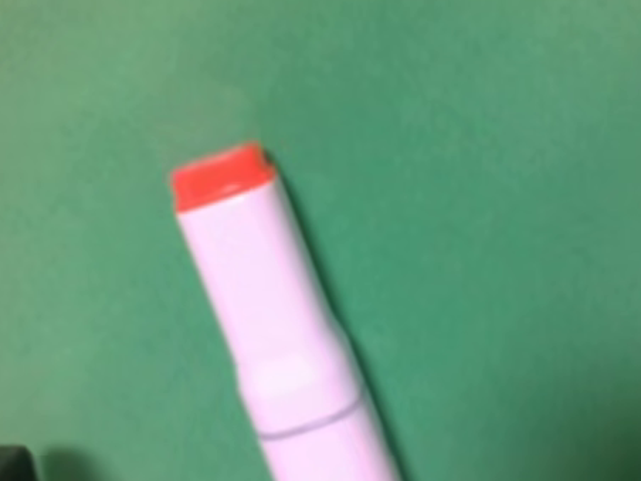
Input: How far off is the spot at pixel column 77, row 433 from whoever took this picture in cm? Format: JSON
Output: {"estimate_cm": 13.5}
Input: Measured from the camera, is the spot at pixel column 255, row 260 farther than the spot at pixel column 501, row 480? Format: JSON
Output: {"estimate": false}
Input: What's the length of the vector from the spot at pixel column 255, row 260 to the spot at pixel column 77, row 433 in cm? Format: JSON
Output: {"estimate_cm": 4.5}
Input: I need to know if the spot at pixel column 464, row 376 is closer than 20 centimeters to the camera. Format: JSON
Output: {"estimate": true}
